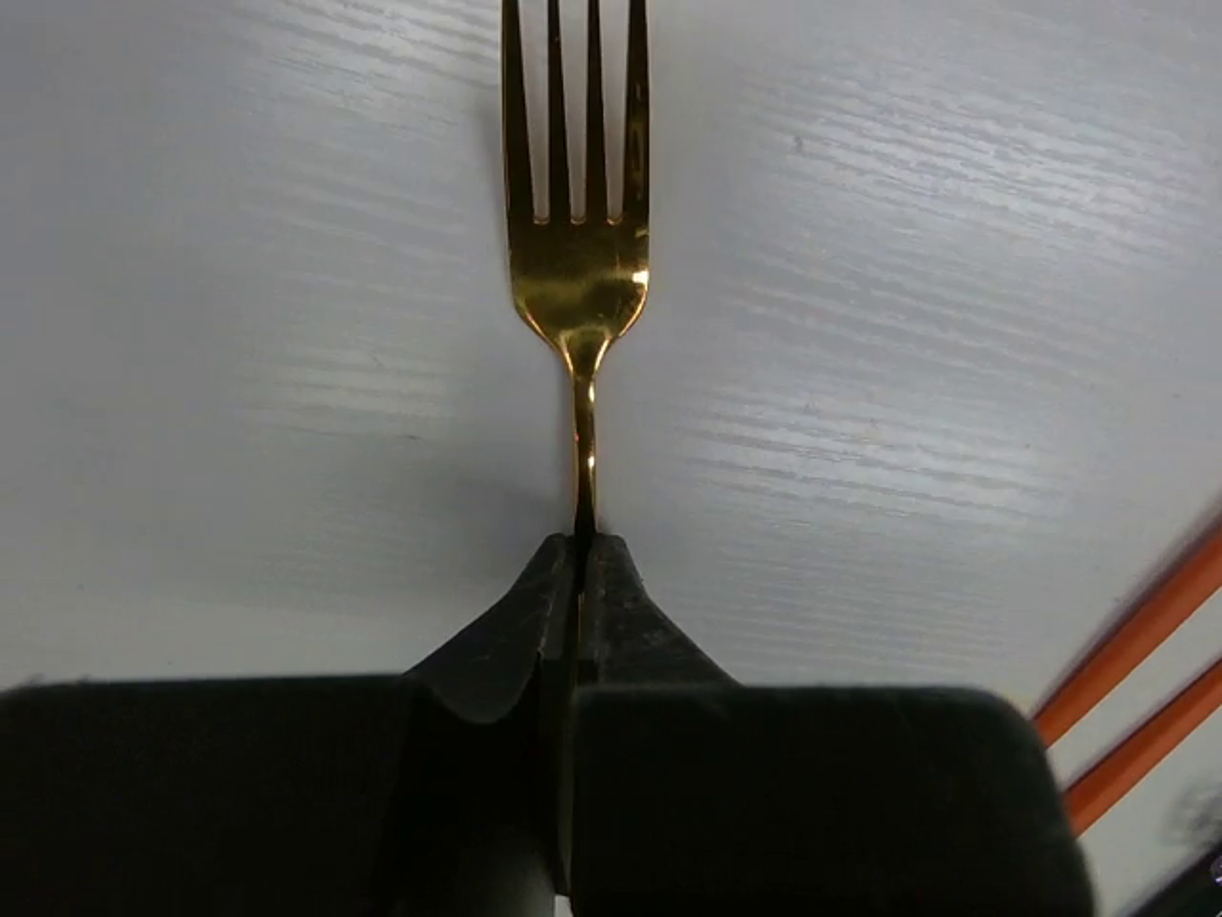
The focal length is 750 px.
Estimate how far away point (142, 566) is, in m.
0.144
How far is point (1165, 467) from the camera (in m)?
0.149
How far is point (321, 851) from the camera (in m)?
0.030
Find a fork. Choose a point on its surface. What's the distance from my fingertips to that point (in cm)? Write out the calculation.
Where the fingertips would meet: at (587, 551), depth ~ 14.9 cm
Fork: at (579, 268), depth ~ 12.2 cm
Forward = object depth - fingertip depth = 12.2 - 14.9 = -2.7 cm
Right of the fingertips ~ 0.0 cm
Down from the fingertips ~ -4.9 cm
Distance = sqrt(forward**2 + right**2 + down**2) = sqrt((-2.7)**2 + 0.0**2 + (-4.9)**2) = 5.6 cm
